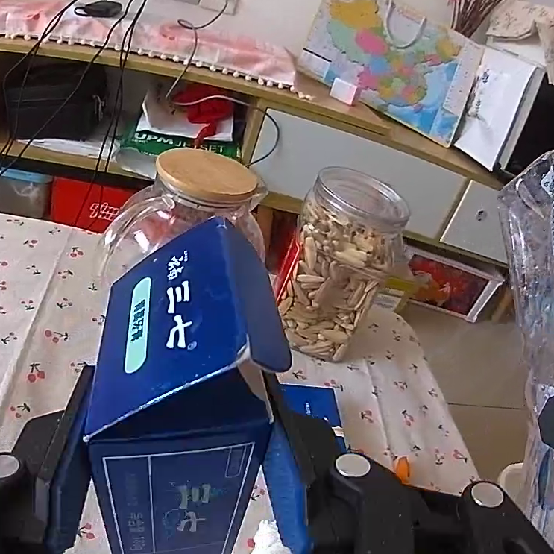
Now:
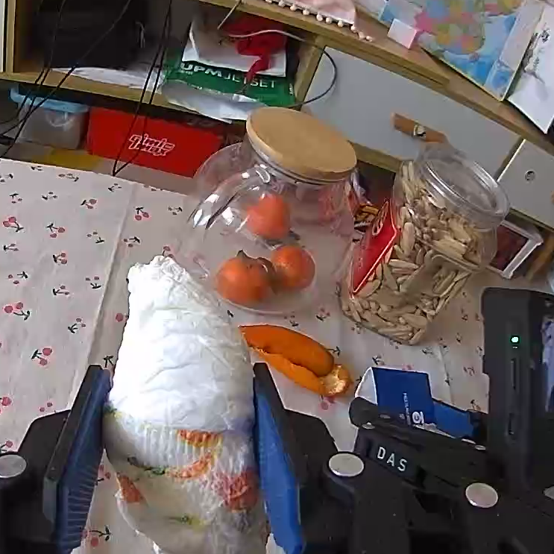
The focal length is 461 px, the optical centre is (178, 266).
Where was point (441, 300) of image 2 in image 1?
[357, 314]
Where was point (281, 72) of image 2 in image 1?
[228, 137]
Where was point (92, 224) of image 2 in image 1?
[31, 260]
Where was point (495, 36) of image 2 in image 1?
[437, 84]
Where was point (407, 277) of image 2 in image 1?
[316, 291]
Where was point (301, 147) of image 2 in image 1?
[203, 176]
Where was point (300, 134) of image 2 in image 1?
[205, 166]
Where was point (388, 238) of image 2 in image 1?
[294, 255]
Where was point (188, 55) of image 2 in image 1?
[142, 125]
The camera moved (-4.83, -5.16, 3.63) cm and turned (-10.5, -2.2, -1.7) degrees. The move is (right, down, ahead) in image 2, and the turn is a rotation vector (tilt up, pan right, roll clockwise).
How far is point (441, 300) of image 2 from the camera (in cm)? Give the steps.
Match in image 1: (357, 314)
Lens distortion: too large to triangulate
Estimated depth ≈ 33.8 cm
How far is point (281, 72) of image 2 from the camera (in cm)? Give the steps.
Match in image 1: (228, 137)
Lens distortion: too large to triangulate
Estimated depth ≈ 78.0 cm
